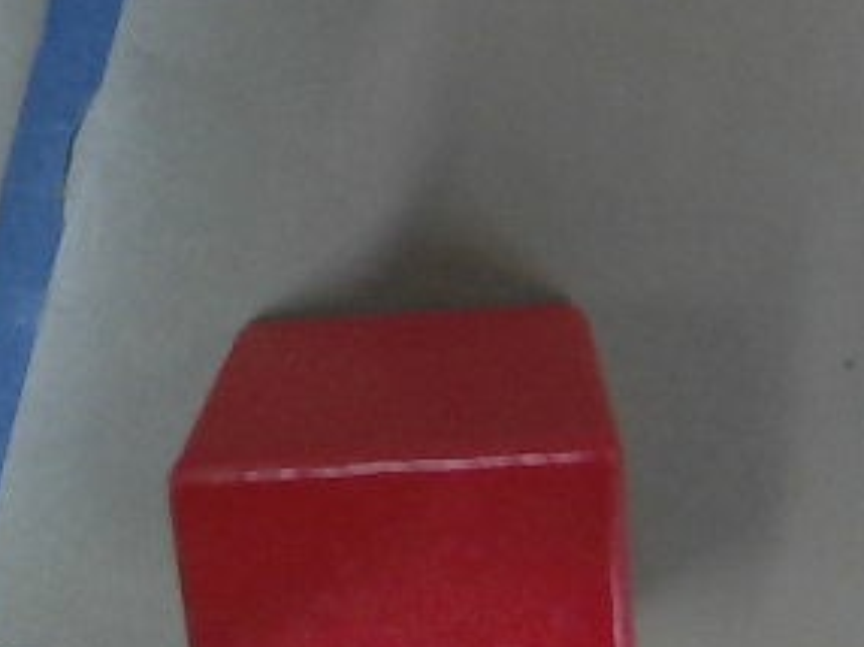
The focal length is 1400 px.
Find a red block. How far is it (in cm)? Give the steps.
Location: (397, 482)
Edge pixels: (186, 594), (627, 570)
Span in pixels = √((627 − 186)² + (594 − 570)²) = 442 px
Real span ≈ 4.8 cm
Depth = focal length × real span ÷ span in pixels = 1400 × 4.8 ÷ 442 = 15.2 cm
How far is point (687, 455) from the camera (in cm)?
19.7
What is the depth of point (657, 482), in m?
0.20
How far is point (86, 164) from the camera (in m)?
0.19
